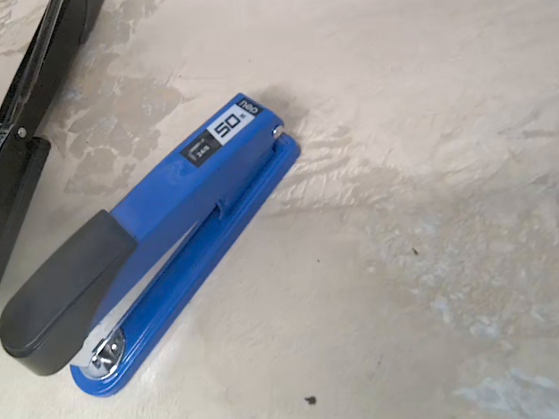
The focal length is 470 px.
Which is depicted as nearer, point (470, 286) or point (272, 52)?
point (470, 286)

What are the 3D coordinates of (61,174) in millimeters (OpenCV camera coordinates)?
(-138, -20, 278)

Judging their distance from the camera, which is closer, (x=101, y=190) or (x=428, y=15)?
(x=428, y=15)

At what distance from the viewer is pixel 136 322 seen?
20.4 cm

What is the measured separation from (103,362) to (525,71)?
212 millimetres

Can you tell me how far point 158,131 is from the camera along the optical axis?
267 mm

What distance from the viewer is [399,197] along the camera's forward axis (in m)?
0.22

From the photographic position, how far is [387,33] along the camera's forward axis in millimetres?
246

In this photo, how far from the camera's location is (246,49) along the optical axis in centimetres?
26.9

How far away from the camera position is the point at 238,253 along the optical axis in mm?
226

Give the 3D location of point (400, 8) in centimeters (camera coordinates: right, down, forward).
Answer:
(5.7, -9.3, 24.9)

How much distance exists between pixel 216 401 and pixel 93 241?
0.08 m

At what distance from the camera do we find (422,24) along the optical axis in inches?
9.55

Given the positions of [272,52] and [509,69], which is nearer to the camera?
[509,69]

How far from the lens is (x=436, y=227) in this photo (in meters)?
0.21

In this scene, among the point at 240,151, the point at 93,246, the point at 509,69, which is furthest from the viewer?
the point at 509,69

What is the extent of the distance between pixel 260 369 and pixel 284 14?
0.18 metres

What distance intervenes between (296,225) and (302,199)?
0.01 metres

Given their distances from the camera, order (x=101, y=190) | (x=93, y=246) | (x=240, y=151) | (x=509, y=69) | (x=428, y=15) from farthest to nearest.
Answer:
1. (x=101, y=190)
2. (x=428, y=15)
3. (x=509, y=69)
4. (x=240, y=151)
5. (x=93, y=246)

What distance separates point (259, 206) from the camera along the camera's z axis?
226 millimetres

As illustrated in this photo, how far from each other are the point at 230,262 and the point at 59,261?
81mm

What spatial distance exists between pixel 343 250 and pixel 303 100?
7.7 cm

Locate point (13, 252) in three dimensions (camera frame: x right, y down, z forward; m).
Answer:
(-0.166, 0.026, 0.268)
